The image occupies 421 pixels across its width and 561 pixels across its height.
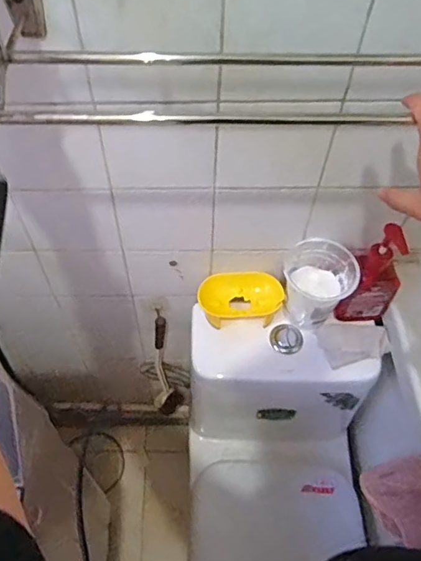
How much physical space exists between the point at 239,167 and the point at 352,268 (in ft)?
0.905

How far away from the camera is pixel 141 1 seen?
1.604ft

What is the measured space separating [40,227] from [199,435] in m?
0.607

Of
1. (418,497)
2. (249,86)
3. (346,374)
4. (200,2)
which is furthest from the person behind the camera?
(346,374)

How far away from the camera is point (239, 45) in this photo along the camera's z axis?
1.704ft

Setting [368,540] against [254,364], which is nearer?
[254,364]

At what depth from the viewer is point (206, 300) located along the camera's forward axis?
0.895m

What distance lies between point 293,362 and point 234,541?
1.409 ft

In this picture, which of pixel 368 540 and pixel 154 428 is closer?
pixel 368 540

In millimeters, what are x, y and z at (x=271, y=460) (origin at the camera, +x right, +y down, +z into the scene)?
(134, 397, 1115)

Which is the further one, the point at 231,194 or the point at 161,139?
the point at 231,194

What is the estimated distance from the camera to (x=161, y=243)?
843mm

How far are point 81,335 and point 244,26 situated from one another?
0.821 m

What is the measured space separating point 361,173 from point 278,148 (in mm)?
132

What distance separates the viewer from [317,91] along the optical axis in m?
0.577

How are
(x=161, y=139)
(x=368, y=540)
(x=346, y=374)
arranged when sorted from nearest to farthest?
(x=161, y=139)
(x=346, y=374)
(x=368, y=540)

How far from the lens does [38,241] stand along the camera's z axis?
0.815 metres

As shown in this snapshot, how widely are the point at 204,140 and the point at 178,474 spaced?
3.918 ft

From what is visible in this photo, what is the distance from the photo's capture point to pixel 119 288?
0.967m

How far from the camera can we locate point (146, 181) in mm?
710

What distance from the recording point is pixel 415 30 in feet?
1.921

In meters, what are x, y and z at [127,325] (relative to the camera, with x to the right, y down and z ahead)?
(-0.189, 0.101, 1.105)

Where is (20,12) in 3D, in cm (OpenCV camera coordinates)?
(-19.4, -27.5, 47.3)
